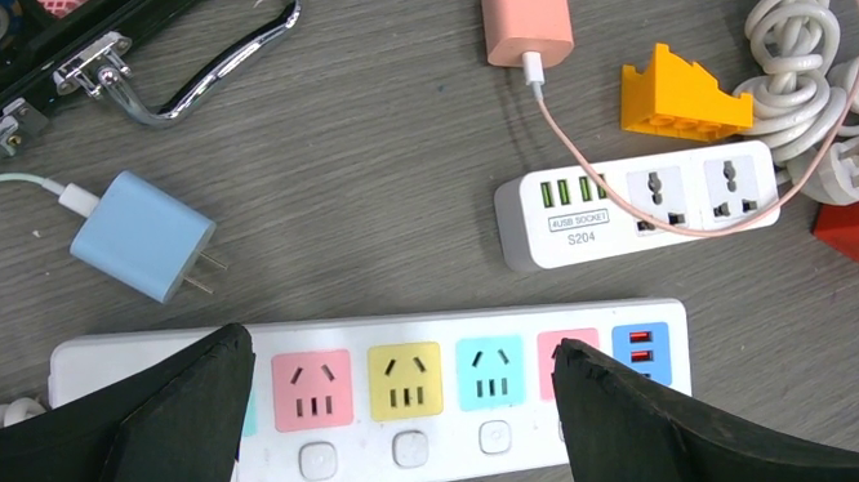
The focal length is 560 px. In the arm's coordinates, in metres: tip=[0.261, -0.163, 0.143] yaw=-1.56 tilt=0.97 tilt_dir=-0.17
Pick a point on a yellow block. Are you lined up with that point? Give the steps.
Yellow block: at (675, 103)
Where the gripper would land if lowered straight down: (349, 341)
Error right in the image ≈ 0.172 m
Error up in the image ≈ 0.124 m
Image right, in the arm's axes = (cos(yaw), sin(yaw)) = (cos(-1.56), sin(-1.56)) = (0.011, -1.000)
Image up, in the arm's axes = (-sin(yaw), cos(yaw)) = (1.000, 0.011)
Move = error right × image right + error up × image up = 0.172 × (0.011, -1.000) + 0.124 × (1.000, 0.011) = (0.126, -0.171) m
Goal = tip + move = (0.261, -0.163) + (0.126, -0.171) = (0.387, -0.334) m
Distance to move = √(0.126² + (-0.171)²) = 0.212 m
Lined up (within 0.02 m)? 0.212 ≥ 0.02, so no
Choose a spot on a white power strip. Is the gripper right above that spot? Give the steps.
White power strip: at (698, 187)
Where the gripper would land if lowered straight down: (349, 341)
Error right in the image ≈ 0.187 m
Error up in the image ≈ 0.081 m
Image right, in the arm's axes = (cos(yaw), sin(yaw)) = (cos(-1.56), sin(-1.56)) = (0.011, -1.000)
Image up, in the arm's axes = (-sin(yaw), cos(yaw)) = (1.000, 0.011)
Move = error right × image right + error up × image up = 0.187 × (0.011, -1.000) + 0.081 × (1.000, 0.011) = (0.083, -0.186) m
Goal = tip + move = (0.261, -0.163) + (0.083, -0.186) = (0.344, -0.349) m
Distance to move = √(0.083² + (-0.186)²) = 0.204 m
Lined up (within 0.02 m)? 0.204 ≥ 0.02, so no
